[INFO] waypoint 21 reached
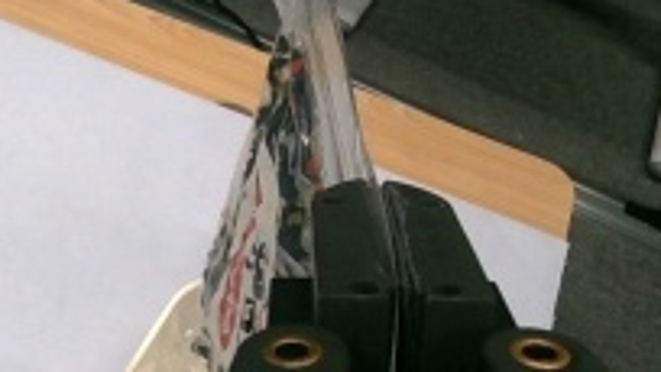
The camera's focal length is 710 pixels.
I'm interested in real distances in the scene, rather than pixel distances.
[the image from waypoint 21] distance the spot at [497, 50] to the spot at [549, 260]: 1.21 m
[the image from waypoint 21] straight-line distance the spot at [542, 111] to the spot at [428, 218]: 1.48 m
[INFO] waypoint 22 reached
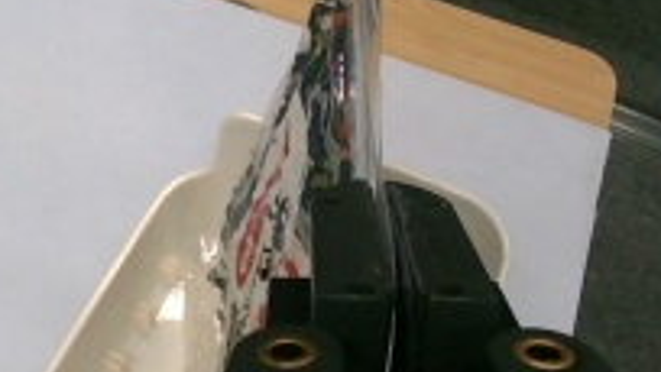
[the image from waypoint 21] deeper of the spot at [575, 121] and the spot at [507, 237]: the spot at [575, 121]
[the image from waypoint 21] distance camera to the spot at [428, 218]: 0.10 m
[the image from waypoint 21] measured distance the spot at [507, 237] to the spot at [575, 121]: 1.13 m
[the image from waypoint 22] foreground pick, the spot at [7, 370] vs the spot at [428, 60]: the spot at [7, 370]
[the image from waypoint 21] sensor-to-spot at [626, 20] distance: 1.74 m
